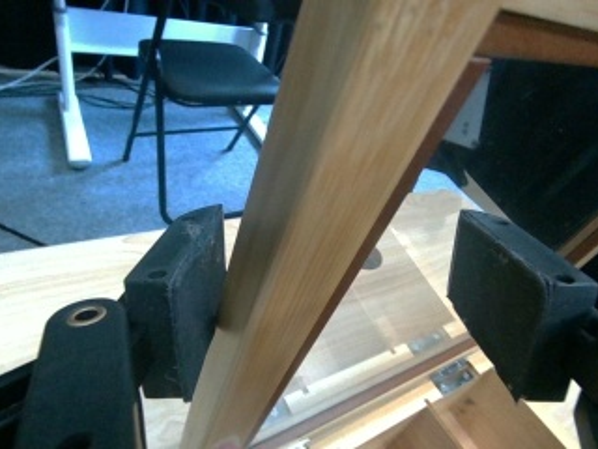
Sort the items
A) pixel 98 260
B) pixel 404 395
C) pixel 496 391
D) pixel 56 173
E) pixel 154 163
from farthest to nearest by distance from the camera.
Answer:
pixel 154 163
pixel 56 173
pixel 98 260
pixel 496 391
pixel 404 395

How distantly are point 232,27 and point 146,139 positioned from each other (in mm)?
563

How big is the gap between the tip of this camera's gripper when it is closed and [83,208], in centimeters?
129.7

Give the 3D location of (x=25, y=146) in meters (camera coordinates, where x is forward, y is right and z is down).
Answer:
(1.373, -0.927, -0.263)

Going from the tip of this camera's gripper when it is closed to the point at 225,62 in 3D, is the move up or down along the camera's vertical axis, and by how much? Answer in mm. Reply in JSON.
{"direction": "up", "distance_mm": 492}

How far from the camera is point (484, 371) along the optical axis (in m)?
0.28

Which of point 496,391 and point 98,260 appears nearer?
point 496,391

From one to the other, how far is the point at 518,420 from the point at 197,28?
163.4 cm

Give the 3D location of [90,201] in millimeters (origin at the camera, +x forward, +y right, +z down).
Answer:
(1258, -645, -72)

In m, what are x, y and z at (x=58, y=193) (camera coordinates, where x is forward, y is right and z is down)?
(1.251, -0.740, -0.095)

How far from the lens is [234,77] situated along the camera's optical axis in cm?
114.9

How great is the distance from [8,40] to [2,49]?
0.05 m

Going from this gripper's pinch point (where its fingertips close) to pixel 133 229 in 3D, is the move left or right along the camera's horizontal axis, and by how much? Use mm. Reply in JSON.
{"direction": "left", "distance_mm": 506}

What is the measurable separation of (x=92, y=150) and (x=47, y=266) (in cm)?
126.0

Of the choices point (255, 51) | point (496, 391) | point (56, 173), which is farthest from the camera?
point (255, 51)

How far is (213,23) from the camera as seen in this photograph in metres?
1.62

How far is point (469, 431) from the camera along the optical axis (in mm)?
309

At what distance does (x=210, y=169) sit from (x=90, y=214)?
451 mm

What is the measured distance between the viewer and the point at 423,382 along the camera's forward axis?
254 mm

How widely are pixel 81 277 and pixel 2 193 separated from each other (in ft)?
3.64

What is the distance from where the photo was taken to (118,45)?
1.51 meters

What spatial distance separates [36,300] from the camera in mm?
313

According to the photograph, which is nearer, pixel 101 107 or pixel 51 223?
pixel 51 223

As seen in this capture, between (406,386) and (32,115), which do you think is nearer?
(406,386)

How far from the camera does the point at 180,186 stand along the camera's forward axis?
1397 millimetres

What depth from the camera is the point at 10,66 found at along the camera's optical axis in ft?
5.43

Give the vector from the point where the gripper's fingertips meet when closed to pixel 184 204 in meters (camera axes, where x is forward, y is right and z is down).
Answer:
(1.221, -0.387, -0.072)
